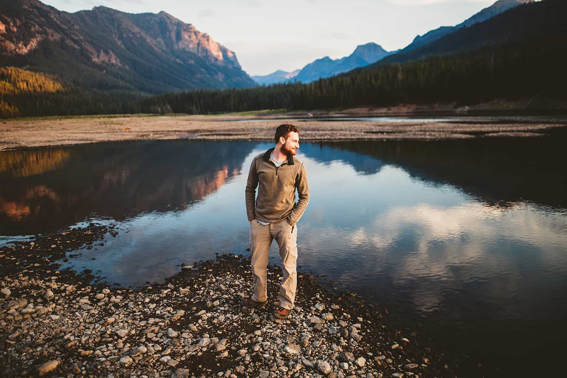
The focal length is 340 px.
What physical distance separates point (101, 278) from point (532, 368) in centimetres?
861

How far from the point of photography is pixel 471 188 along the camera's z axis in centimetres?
1648

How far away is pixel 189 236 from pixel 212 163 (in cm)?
1580

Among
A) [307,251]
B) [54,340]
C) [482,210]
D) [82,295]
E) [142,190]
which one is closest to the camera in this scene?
[54,340]

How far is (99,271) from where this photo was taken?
8508mm

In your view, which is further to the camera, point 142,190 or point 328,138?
point 328,138

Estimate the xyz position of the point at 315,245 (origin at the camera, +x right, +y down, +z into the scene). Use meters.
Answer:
(0.95, 1.66, 10.06)

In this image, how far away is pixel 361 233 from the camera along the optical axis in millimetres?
11078

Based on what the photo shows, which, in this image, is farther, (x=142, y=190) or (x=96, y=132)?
(x=96, y=132)

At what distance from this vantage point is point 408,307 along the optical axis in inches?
261

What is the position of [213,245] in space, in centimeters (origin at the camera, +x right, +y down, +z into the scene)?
(-208, 169, 1018)

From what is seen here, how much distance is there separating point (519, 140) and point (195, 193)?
31.7m

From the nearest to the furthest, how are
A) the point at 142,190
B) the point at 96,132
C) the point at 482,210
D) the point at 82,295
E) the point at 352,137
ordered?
the point at 82,295
the point at 482,210
the point at 142,190
the point at 352,137
the point at 96,132

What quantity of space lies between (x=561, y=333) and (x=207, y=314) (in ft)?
20.2

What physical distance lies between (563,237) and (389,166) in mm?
13629

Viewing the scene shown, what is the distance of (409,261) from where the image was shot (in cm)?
883

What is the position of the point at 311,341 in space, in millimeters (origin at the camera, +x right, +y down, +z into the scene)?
(460, 2485, 5582)

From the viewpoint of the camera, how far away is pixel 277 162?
6.03m

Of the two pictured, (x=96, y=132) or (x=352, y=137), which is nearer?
(x=352, y=137)

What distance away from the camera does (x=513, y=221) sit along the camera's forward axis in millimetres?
11664

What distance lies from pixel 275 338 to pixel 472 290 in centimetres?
446

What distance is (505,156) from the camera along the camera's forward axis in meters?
24.7

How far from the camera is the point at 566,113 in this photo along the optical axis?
198 ft
